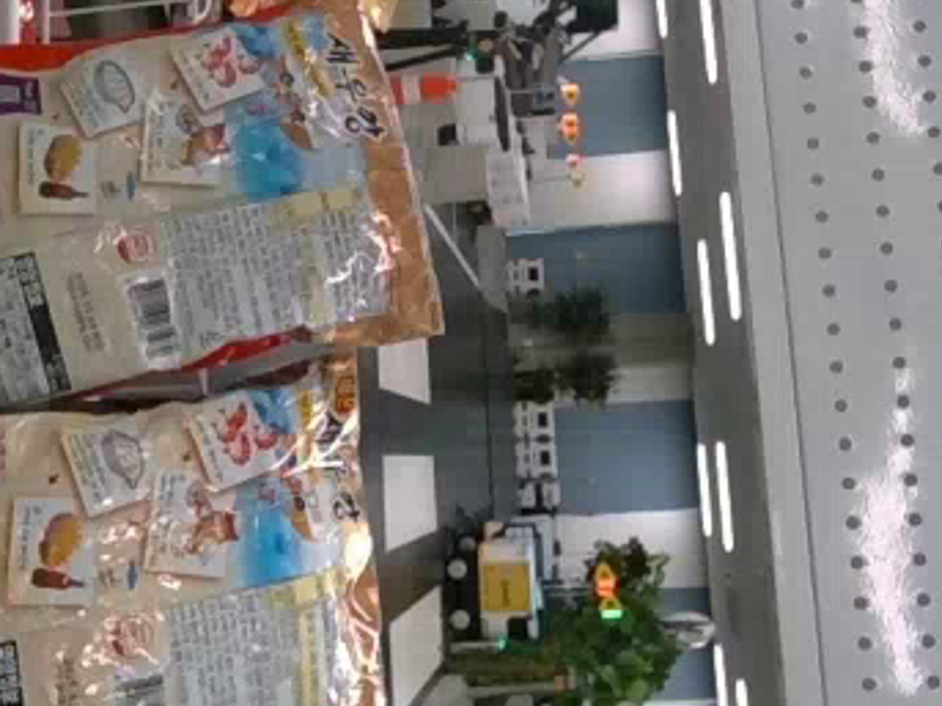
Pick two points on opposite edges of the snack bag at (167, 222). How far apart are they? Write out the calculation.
Real size ≈ 14.2 cm
Edge pixels: (136, 40), (192, 362)
Apparent size = sqrt((192 - 136)^2 + (362 - 40)^2) = 327 px
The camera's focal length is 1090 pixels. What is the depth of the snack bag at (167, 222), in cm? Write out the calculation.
Depth = focal length * real size / apparent size = 1090 * 14.2 / 327 = 47.3 cm
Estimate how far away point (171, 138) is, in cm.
45.7
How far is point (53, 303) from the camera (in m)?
0.443
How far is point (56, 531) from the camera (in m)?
0.411
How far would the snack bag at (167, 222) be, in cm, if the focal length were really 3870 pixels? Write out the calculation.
Depth = focal length * real size / apparent size = 3870 * 14.2 / 327 = 168.1 cm
